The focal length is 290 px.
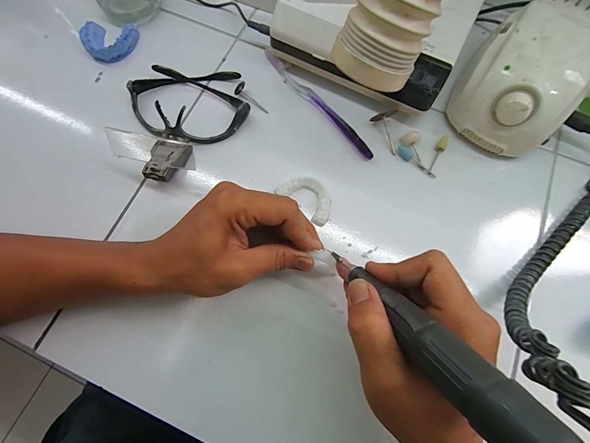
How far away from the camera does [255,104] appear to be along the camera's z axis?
340mm

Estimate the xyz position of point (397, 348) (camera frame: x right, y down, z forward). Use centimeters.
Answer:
(5.9, 7.4, 16.9)

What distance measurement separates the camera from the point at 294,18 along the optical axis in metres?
0.302

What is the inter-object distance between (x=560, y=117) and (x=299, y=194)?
0.261 m

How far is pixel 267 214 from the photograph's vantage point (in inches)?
8.74

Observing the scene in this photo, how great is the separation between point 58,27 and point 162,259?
1.565 ft

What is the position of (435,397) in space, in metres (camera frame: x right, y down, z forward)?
(0.079, 0.099, 0.164)

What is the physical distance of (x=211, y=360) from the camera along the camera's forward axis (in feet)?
0.857

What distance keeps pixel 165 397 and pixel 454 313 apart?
241 millimetres

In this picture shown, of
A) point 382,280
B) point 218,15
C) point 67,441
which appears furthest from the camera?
point 67,441

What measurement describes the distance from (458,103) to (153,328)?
38.5cm

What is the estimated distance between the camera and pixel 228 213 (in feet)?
0.707

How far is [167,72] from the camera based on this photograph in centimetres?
33.5

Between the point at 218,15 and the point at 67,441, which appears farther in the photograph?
the point at 67,441

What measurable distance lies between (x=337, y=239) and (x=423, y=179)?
0.118 m

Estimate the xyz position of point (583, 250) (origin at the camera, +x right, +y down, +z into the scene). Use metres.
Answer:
(0.295, 0.030, 0.298)

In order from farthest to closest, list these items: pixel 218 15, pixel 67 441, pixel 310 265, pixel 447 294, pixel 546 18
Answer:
pixel 67 441 → pixel 218 15 → pixel 546 18 → pixel 310 265 → pixel 447 294

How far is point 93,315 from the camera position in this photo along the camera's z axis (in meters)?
0.275

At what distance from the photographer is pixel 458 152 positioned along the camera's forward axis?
1.063 ft

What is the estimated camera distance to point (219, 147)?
324mm

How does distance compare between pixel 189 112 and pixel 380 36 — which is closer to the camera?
pixel 380 36

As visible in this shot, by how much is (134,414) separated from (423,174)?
1.702 feet

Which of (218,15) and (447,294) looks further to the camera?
(218,15)
